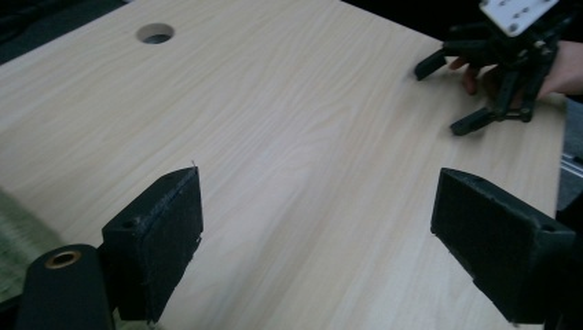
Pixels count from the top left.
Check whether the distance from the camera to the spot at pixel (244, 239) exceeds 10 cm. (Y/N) Y
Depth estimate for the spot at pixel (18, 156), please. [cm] 28.1 cm
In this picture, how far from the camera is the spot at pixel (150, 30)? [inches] 16.5 in
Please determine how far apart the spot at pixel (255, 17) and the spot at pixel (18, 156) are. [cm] 33.8 cm
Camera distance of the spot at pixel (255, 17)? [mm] 445 mm
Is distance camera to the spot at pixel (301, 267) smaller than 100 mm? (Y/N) N
